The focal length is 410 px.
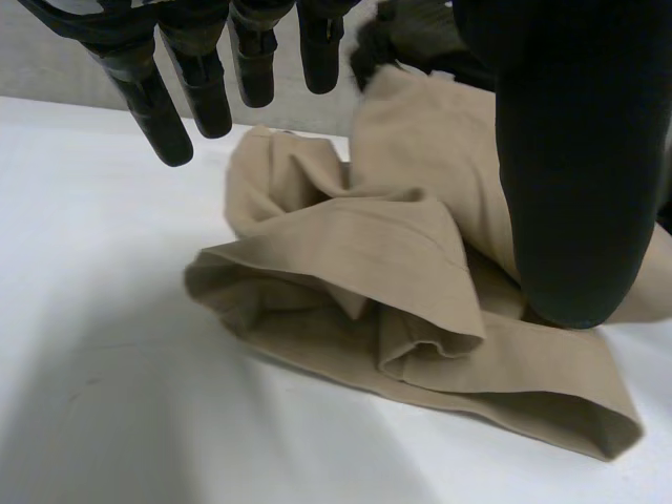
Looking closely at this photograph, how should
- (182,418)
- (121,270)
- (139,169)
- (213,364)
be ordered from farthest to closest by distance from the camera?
1. (139,169)
2. (121,270)
3. (213,364)
4. (182,418)

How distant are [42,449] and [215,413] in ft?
0.185

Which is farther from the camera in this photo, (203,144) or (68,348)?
(203,144)

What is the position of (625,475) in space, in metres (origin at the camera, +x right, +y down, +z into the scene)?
(0.124, 0.095, 0.176)

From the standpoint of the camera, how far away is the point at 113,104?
59.5cm

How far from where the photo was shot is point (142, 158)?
1.351 feet

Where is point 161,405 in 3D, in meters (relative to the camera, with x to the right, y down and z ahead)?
(-0.068, 0.058, 0.159)

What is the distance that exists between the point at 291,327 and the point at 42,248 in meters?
0.151

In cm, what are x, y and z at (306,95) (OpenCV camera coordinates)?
(-5.4, -27.9, 71.4)

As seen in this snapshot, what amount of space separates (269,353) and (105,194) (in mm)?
211

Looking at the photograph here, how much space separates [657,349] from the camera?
0.266 m

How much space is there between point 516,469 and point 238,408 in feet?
0.384

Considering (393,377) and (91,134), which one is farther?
(91,134)

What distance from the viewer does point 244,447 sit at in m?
0.152

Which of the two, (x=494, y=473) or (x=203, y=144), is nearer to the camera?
(x=494, y=473)

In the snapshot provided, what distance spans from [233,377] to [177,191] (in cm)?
21.9

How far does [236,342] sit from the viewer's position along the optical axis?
0.198 meters

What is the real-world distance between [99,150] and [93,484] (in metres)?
0.367

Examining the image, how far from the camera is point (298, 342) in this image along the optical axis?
0.659 ft

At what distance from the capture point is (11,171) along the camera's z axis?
316mm

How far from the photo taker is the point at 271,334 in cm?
20.1

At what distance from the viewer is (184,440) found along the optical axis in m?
0.149

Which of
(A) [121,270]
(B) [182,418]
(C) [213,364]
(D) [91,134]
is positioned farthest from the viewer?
(D) [91,134]
